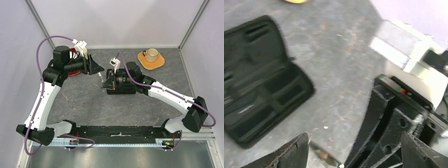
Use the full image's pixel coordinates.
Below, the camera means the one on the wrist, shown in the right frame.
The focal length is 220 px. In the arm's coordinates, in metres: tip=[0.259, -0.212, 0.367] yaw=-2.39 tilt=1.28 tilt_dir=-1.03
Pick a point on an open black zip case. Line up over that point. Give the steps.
Open black zip case: at (241, 84)
Going straight down, the gripper lands at: (254, 165)
Error right in the image ≈ -0.049 m
Error up in the image ≈ 0.158 m
Image right, in the arm's axes = (cos(yaw), sin(yaw)) = (cos(-2.39), sin(-2.39)) = (-0.731, -0.683)
Image up, in the arm's axes = (-sin(yaw), cos(yaw)) = (0.683, -0.731)
Move = error right * image right + error up * image up = -0.049 * (-0.731, -0.683) + 0.158 * (0.683, -0.731) = (0.144, -0.082) m
Goal = tip + move = (0.259, -0.212) + (0.144, -0.082) = (0.403, -0.294) m
Distance to move = sqrt(0.144^2 + (-0.082)^2) = 0.166 m
Lined up to begin with (within 0.02 m)? 0.166 >= 0.02, so no
